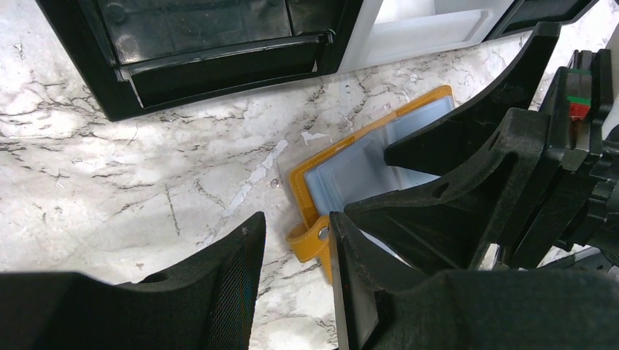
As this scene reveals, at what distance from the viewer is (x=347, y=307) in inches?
3.40

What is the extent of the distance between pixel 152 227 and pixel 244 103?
0.298ft

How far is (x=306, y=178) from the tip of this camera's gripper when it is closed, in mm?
62

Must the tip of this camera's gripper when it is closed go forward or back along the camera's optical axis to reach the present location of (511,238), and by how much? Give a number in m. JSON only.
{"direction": "back", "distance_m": 0.025}

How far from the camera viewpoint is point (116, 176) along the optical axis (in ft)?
0.561

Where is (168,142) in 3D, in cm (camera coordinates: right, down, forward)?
(-8.2, -2.1, 17.9)

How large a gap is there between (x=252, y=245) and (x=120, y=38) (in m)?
0.129

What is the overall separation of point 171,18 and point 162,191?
0.095 metres

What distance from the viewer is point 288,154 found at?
21.2 centimetres

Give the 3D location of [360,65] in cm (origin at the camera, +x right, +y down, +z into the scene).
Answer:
(2.9, -6.7, 18.6)

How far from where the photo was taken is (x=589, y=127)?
4.19 inches

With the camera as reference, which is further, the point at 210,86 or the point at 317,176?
the point at 317,176

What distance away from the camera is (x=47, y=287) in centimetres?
3.3

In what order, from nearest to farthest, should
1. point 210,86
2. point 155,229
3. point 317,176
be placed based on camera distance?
point 210,86, point 155,229, point 317,176

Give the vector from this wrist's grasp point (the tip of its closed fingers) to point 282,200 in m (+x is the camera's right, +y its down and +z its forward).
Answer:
(-0.013, -0.004, 0.067)

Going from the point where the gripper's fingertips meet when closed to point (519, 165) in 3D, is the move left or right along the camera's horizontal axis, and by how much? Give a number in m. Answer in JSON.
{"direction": "right", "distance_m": 0.075}

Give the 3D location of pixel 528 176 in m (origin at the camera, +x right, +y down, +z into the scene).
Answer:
(0.071, -0.001, 0.104)

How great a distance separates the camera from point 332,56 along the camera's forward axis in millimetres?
168

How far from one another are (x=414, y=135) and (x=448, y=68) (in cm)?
8.6

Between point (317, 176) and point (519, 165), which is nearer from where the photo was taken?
point (519, 165)

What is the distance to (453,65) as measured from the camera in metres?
0.260

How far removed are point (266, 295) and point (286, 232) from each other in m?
0.047

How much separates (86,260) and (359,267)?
16.5 centimetres

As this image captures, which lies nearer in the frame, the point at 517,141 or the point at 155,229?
the point at 517,141

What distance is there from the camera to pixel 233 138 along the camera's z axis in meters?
0.194

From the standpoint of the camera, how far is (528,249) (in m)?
0.140

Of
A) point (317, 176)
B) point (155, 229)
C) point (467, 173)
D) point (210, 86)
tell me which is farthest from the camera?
point (317, 176)
